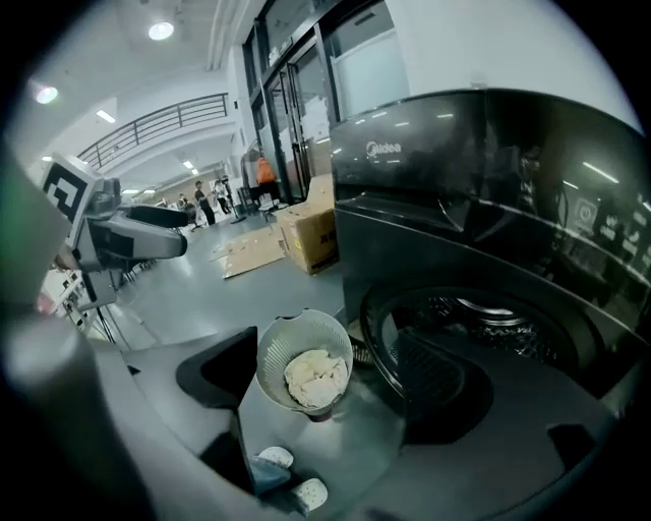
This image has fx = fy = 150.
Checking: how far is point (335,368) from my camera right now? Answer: 58.7 cm
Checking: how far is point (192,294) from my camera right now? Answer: 124.5 cm
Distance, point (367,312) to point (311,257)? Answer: 89.2 cm
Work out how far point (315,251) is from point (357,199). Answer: 98.3 cm
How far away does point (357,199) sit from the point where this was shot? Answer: 21.5 cm
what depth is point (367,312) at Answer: 33.4 cm
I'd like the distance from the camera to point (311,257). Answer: 119.3 cm
